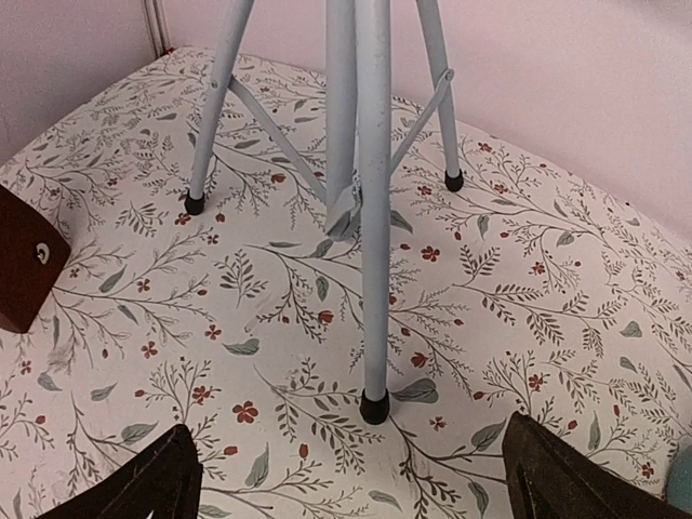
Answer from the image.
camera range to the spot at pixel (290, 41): 51 centimetres.
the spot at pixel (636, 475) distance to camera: 20 centimetres.
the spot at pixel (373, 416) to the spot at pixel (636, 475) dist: 23 centimetres.
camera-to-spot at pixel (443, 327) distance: 28 centimetres.
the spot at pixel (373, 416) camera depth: 22 centimetres.
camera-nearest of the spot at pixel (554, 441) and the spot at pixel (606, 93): The spot at pixel (554, 441).
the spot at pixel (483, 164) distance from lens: 40 centimetres.
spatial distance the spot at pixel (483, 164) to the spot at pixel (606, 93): 18 centimetres.
